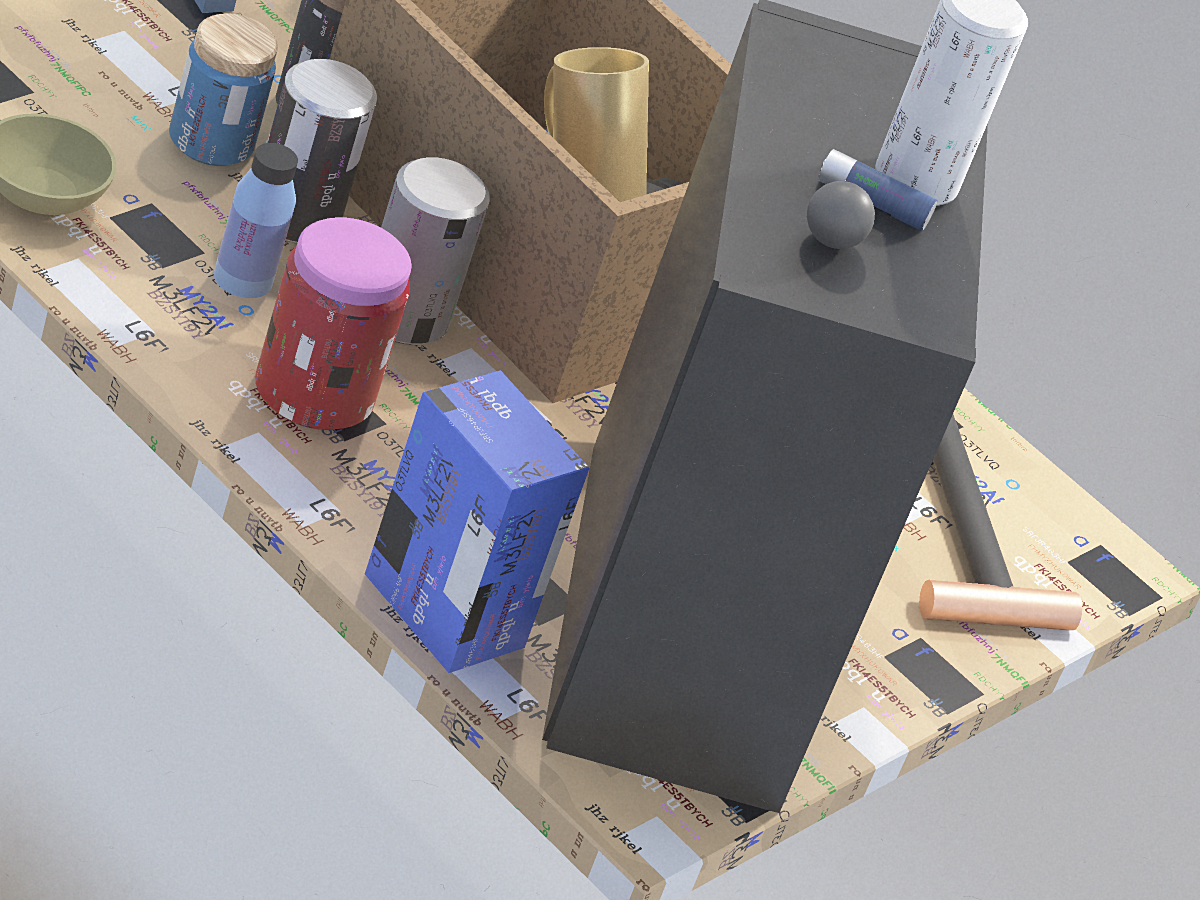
The can located at (952, 94) — depth?
Answer: 8 feet
What is the depth value of the jar located at (224, 90)?
Answer: 9 feet
Looking at this photo, what's the depth of the bowl located at (52, 164)?
Answer: 9 feet
Estimate the camera's range to the mug located at (602, 115).
Answer: 9 feet
